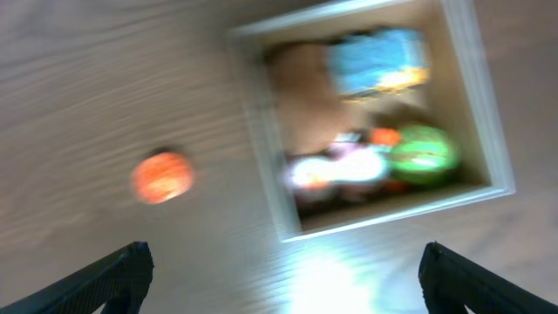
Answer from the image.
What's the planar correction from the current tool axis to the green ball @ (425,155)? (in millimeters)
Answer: right by 139 mm and down by 46 mm
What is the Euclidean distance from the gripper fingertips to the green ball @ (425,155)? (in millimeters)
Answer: 228 mm
